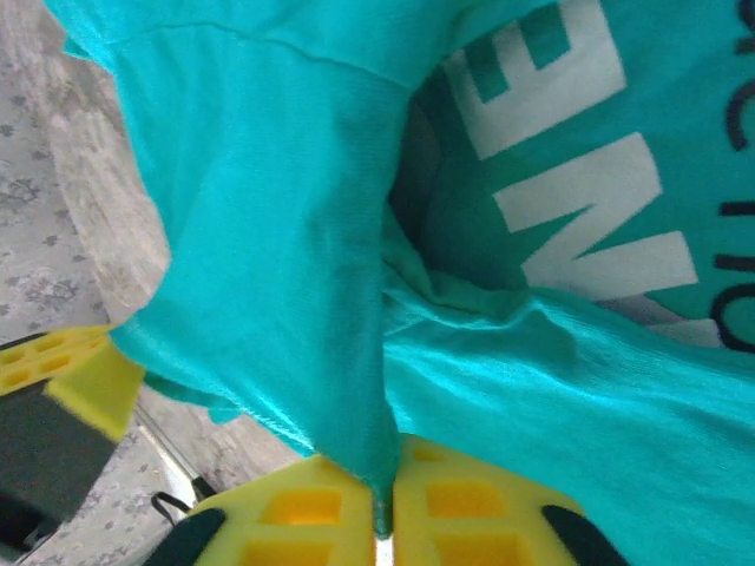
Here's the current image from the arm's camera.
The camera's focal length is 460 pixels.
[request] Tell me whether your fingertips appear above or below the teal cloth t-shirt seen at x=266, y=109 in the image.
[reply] Below
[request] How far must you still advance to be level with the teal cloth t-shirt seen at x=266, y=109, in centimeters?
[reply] Around 3.6 cm
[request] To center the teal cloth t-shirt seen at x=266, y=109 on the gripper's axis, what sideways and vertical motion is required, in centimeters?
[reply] Left 2.5 cm, up 6.4 cm
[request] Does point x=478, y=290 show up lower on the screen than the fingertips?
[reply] No
